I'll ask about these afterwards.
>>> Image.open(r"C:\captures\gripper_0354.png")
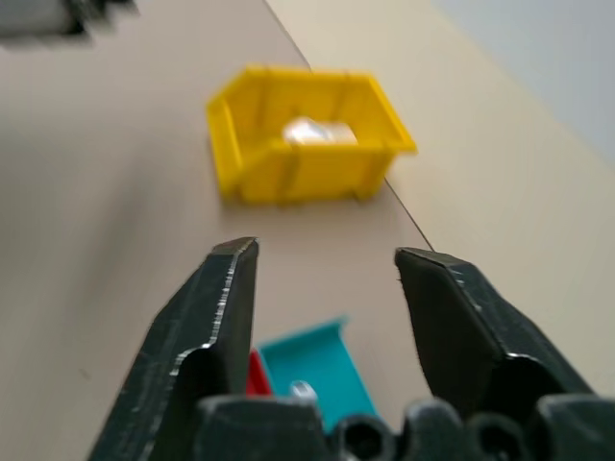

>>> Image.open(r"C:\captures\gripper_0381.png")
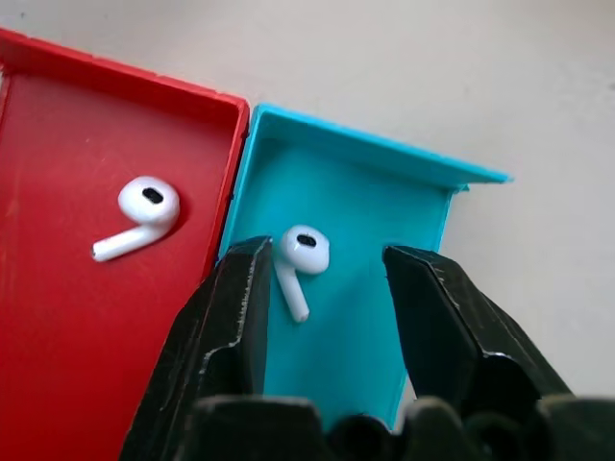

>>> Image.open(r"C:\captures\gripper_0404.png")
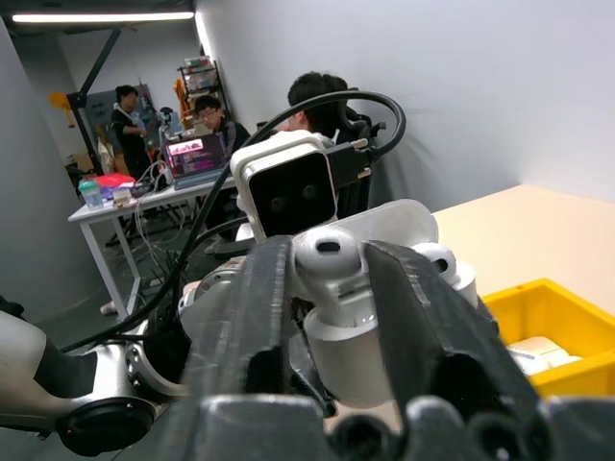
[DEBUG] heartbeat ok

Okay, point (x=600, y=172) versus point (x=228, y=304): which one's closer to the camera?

point (x=228, y=304)

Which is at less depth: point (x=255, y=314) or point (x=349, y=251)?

point (x=255, y=314)

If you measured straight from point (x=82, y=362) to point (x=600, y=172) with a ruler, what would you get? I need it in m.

0.840

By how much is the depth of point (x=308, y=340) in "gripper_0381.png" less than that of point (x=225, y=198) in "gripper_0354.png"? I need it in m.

0.221

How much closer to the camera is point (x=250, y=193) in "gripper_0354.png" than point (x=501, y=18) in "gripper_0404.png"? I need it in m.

0.461

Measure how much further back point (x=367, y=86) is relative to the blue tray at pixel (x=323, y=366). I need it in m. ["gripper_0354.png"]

0.114

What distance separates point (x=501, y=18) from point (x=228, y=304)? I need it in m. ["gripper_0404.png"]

0.958

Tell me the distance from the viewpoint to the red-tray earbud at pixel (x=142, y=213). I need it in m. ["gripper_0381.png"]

0.106

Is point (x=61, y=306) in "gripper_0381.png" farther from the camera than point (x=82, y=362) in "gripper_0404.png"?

no

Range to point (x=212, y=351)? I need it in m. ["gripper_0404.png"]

0.063

